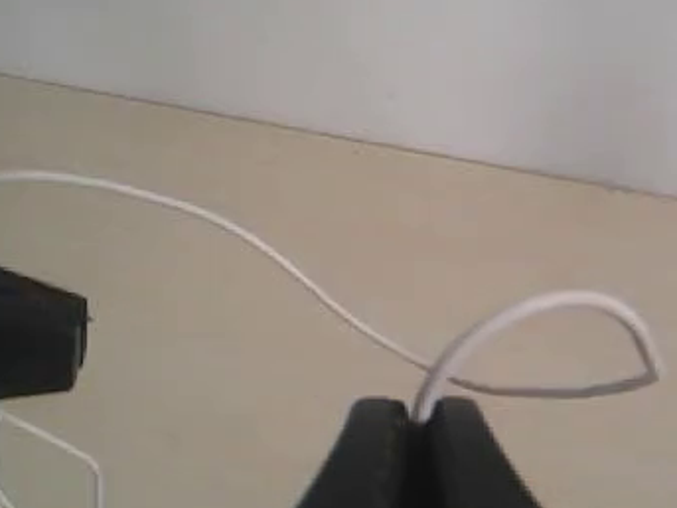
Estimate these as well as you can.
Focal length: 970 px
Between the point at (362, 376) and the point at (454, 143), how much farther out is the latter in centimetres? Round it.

13 centimeters

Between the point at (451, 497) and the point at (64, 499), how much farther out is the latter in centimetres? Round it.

41 centimeters

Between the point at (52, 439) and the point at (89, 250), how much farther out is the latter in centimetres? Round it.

12 centimeters

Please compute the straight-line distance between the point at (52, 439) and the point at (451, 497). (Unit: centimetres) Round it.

47 centimeters

